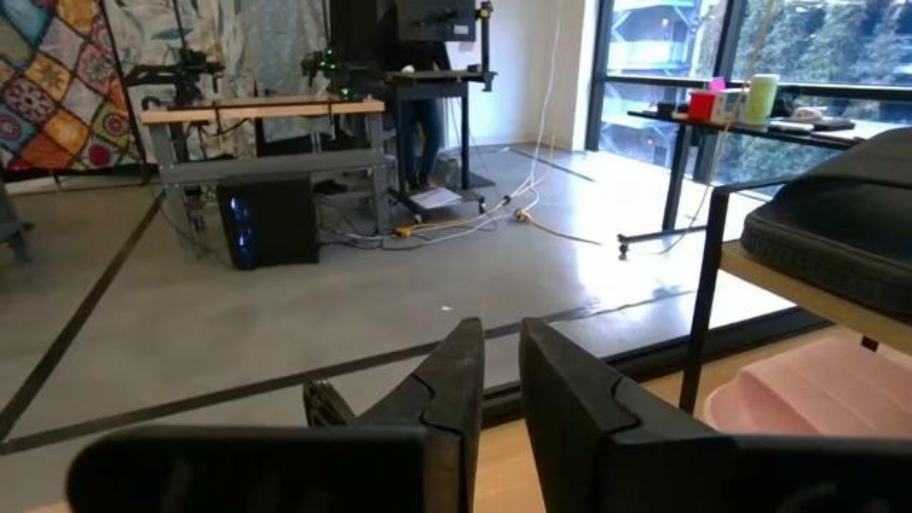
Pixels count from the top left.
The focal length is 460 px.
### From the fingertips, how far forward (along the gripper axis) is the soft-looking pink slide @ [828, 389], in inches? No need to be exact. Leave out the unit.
6

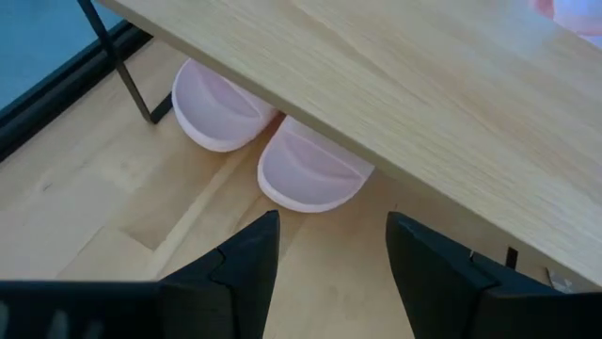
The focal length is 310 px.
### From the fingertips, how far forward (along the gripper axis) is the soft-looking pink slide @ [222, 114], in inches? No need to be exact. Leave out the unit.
7

